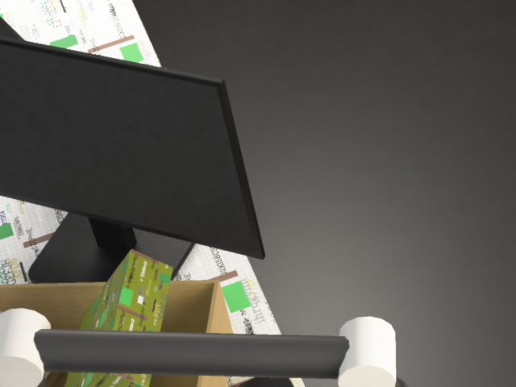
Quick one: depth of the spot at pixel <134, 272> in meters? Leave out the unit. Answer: 2.04
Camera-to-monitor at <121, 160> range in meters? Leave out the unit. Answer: 2.20
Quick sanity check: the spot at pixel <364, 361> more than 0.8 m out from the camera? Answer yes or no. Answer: Yes.
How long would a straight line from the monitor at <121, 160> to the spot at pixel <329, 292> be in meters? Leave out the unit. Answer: 1.03
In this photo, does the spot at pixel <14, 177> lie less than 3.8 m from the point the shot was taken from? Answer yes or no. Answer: Yes.
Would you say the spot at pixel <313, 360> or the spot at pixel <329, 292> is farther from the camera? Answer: spot at pixel <329, 292>
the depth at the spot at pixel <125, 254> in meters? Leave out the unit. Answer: 2.38
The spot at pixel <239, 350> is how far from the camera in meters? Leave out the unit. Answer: 1.69
